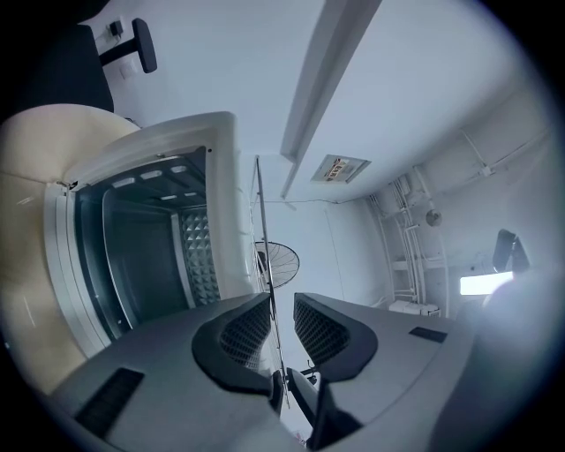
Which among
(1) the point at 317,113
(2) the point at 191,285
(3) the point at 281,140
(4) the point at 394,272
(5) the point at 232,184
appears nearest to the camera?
(5) the point at 232,184

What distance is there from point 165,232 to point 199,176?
23.3 centimetres

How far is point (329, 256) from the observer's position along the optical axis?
5.883ft

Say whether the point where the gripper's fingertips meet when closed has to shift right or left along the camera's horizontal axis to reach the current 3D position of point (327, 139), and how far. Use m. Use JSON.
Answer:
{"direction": "right", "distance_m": 0.330}

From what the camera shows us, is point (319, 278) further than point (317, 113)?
Yes

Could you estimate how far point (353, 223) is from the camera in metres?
2.010

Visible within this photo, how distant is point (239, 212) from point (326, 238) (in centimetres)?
188.4

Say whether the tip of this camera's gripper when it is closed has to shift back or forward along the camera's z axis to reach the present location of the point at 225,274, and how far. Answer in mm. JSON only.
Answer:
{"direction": "back", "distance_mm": 21}

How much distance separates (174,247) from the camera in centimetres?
27.7

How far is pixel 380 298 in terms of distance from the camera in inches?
67.62

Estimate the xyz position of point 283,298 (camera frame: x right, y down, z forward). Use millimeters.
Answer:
(1, 914, 1510)

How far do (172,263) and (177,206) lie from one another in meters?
0.144

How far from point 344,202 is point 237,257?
2290 millimetres

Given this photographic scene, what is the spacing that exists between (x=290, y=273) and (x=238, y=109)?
55.10 inches

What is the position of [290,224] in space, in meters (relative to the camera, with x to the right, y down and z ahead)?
(0.096, -0.001, 1.779)

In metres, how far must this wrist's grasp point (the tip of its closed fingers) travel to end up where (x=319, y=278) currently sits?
1.766

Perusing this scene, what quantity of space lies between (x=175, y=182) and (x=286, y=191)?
1544 millimetres

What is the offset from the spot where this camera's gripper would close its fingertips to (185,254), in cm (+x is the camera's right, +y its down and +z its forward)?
(-26.5, 2.5, 18.8)

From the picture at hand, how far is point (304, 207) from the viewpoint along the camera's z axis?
1.892 m

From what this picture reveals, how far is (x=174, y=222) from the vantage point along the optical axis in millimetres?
278

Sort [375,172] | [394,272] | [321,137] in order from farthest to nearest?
[394,272]
[375,172]
[321,137]

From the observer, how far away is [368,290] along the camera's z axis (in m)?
1.750

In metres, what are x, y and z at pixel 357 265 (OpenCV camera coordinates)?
(1.118, 0.620, 1.832)

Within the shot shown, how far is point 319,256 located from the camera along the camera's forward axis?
5.769ft

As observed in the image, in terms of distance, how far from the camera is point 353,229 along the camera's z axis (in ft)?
6.511

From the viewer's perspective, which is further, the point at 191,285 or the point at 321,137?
the point at 321,137

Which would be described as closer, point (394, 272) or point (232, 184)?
point (232, 184)
